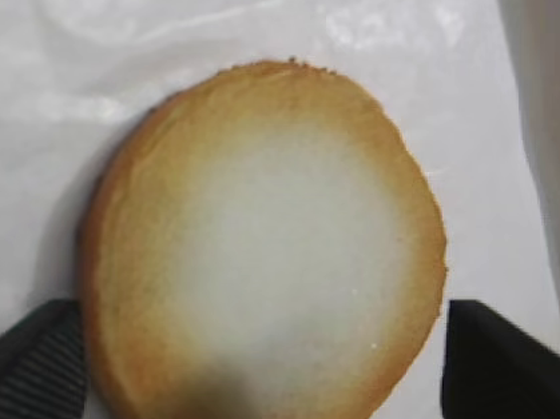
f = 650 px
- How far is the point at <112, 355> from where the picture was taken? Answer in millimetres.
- 134 mm
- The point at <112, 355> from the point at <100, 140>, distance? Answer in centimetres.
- 4.7 cm
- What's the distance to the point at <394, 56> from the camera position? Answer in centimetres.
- 19.1 cm
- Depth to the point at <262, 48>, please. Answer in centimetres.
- 16.7 cm
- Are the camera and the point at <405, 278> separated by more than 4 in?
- Yes
